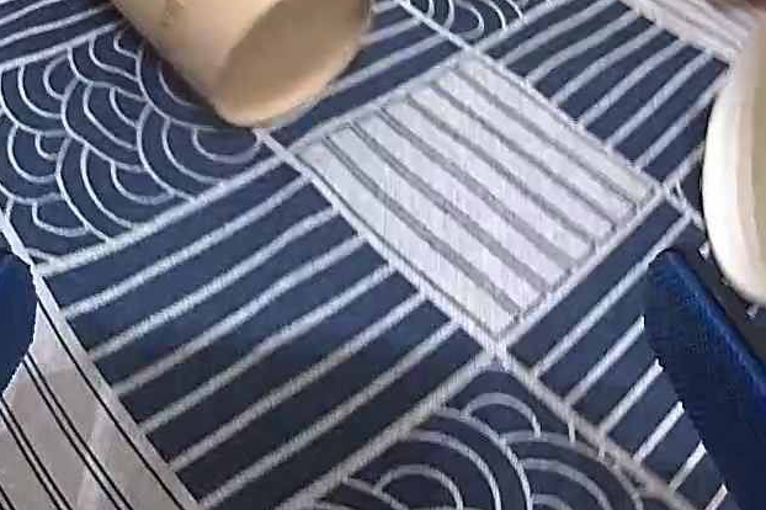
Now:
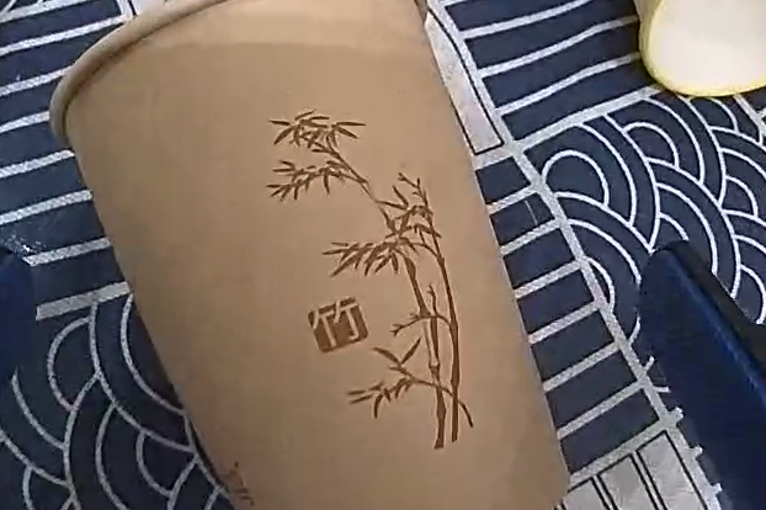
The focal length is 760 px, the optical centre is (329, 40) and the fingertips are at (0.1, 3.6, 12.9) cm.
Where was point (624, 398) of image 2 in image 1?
[433, 43]
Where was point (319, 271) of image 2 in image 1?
out of view
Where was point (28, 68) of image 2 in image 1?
out of view
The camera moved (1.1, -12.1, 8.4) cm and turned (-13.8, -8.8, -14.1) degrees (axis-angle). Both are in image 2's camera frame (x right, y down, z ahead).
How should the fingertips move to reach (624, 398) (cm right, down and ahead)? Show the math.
Same point in image 1: (433, 43)
Lens distortion: too large to triangulate
Depth ≈ 14.2 cm
Right of the camera ≈ 6.4 cm
Down from the camera ≈ 7.7 cm
From the fingertips = (right, down, depth) - fingertips = (6.4, 7.7, 14.2) - (0.1, 3.6, 12.9) = (6.3, 4.1, 1.3) cm
Between the fingers? no
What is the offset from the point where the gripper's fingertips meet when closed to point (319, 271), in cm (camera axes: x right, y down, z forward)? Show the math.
Same point in image 1: out of view, so can't triangulate
Depth ≈ 9.3 cm
Right of the camera = (x - centre x) × depth / focal length = (319 - 329) × 9.3 / 760 = -0.1 cm
Down from the camera = (y - centre y) × depth / focal length = (271 - 40) × 9.3 / 760 = 2.8 cm
From the fingertips = (right, down, depth) - fingertips = (-0.1, 2.8, 9.3) - (0.1, 3.6, 12.9) = (-0.2, -0.8, -3.6) cm
Between the fingers? maybe
